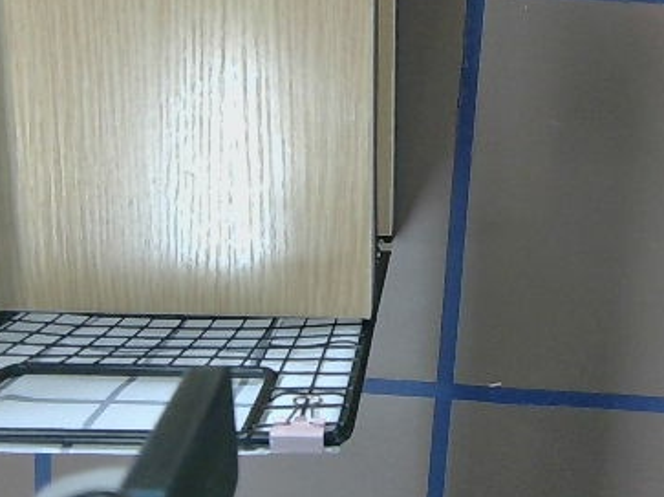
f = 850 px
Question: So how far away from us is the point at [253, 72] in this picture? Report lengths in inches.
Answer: 15.8 inches.

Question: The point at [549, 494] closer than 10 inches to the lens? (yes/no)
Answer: No.

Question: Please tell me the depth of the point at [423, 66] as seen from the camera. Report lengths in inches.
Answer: 18.1 inches.

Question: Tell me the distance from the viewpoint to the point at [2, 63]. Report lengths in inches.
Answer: 15.8 inches.

